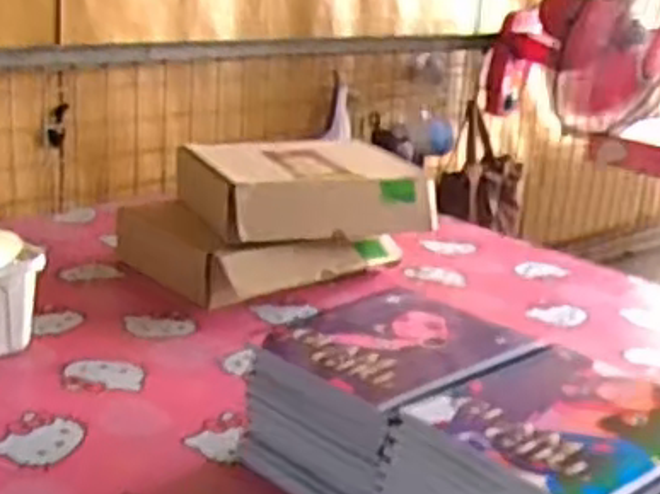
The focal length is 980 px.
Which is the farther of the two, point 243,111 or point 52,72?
point 243,111

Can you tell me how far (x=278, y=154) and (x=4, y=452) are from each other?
576 millimetres

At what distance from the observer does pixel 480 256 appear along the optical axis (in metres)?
1.390

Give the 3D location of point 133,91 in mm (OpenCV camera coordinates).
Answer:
(-320, -255, 1569)

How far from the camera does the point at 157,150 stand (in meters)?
1.638

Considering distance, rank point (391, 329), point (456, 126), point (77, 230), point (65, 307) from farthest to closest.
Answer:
point (456, 126) > point (77, 230) > point (65, 307) > point (391, 329)

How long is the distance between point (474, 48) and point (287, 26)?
49.2 centimetres

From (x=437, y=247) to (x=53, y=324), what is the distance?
0.588 m

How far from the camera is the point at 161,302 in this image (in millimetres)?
1120

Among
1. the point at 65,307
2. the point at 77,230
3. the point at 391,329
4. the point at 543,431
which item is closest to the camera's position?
the point at 543,431

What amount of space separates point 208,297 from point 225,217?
0.096m

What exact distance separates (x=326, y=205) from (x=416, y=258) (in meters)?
0.232

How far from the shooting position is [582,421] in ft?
2.243

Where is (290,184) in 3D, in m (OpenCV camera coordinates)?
(-0.046, -0.073, 1.140)

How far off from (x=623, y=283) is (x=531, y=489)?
881mm

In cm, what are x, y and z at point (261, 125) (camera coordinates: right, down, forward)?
(-12.4, -22.1, 175.6)

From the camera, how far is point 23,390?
2.997ft

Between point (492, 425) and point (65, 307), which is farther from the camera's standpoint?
point (65, 307)

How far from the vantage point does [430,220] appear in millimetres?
1252

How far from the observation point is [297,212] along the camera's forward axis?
1152mm

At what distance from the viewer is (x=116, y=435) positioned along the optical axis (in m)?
0.855

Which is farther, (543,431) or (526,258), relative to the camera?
(526,258)

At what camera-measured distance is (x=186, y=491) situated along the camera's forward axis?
787mm
